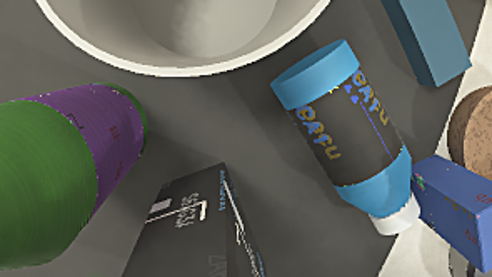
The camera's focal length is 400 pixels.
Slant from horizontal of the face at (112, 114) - 90°
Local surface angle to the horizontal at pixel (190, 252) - 90°
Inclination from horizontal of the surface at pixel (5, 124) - 66°
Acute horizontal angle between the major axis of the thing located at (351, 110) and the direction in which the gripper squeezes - 56°
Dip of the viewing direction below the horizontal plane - 78°
